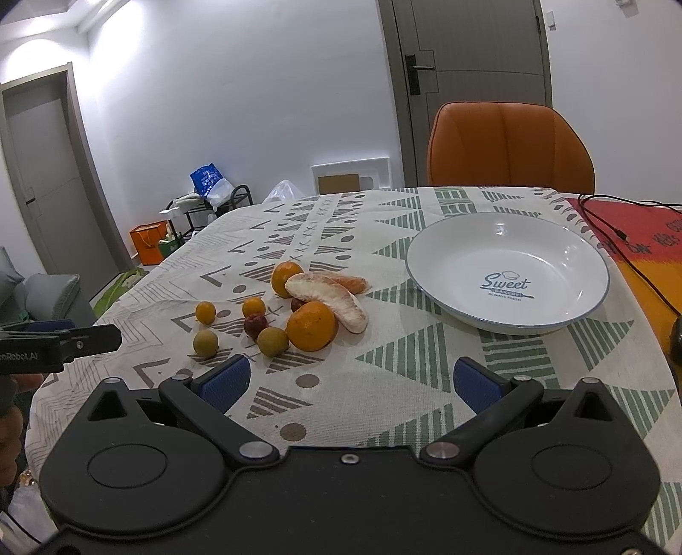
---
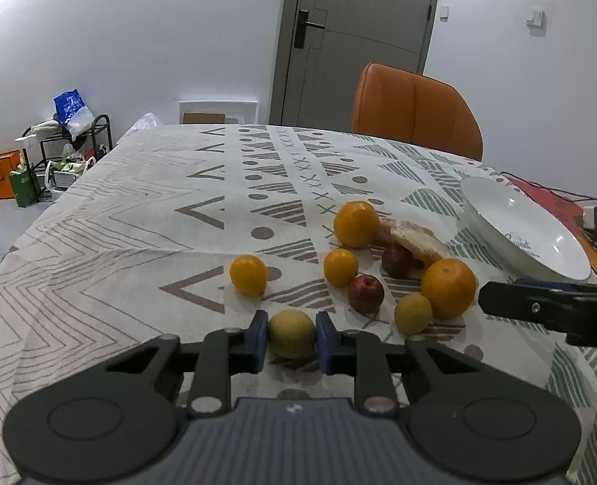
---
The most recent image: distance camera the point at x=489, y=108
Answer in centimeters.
~103.2 centimetres.

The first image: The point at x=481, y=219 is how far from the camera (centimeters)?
~36.1 centimetres.

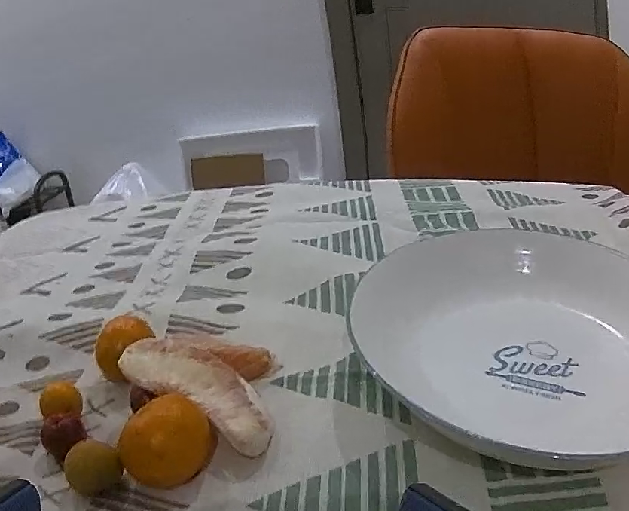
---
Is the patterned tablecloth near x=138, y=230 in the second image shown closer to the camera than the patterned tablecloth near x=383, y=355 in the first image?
Yes.

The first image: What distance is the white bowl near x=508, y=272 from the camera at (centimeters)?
~31.4 centimetres.

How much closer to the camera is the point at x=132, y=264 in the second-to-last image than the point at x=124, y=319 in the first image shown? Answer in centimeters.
17.7 centimetres.

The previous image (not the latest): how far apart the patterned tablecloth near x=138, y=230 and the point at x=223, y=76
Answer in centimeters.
~155.8 centimetres.

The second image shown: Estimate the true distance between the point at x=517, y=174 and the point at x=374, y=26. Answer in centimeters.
~114.3 centimetres.

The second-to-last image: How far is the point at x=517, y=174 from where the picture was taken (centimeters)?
~92.4 centimetres.

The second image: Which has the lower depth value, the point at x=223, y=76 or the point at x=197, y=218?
The point at x=197, y=218.

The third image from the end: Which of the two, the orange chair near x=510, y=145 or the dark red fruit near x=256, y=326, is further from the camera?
The orange chair.

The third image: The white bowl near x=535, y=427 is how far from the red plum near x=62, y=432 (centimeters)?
~23.4 centimetres.

